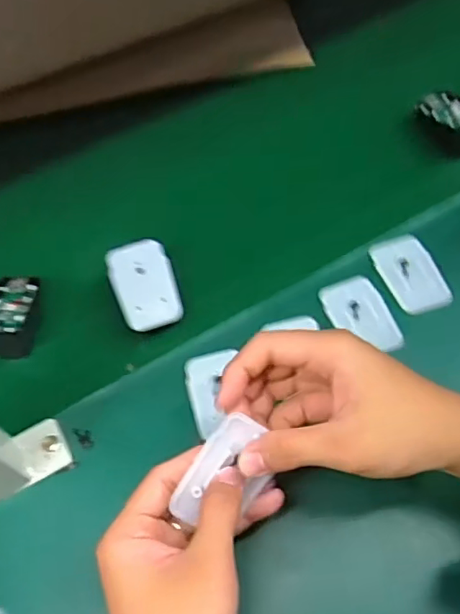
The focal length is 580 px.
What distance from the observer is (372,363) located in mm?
312

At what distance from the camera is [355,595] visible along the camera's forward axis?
0.360 m

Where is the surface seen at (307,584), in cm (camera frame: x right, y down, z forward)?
(5.1, 18.2, 36.8)

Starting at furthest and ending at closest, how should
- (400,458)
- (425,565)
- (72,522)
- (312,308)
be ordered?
1. (312,308)
2. (72,522)
3. (425,565)
4. (400,458)

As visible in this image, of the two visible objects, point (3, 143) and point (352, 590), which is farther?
point (3, 143)

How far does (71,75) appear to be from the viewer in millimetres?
651

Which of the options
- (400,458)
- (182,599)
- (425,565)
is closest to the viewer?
(182,599)

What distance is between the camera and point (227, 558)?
0.282m

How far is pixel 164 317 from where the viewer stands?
45.7 cm

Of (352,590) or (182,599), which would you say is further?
(352,590)

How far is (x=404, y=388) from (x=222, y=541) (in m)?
0.127

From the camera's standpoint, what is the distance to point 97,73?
0.656 metres

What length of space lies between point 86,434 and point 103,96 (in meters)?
0.408

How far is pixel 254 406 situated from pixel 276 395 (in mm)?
21

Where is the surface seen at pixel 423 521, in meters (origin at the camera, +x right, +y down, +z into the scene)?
(0.129, 0.143, 0.375)

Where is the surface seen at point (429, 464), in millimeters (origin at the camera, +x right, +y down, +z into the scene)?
(109, 86, 308)

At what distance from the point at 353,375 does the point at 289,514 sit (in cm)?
13.5

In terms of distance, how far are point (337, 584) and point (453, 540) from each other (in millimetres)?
79

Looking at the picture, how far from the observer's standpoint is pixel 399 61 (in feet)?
2.033

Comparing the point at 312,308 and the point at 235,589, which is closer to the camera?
the point at 235,589

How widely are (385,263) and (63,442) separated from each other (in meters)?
0.290

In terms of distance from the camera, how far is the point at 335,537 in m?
0.377

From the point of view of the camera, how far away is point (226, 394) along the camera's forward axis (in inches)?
12.72
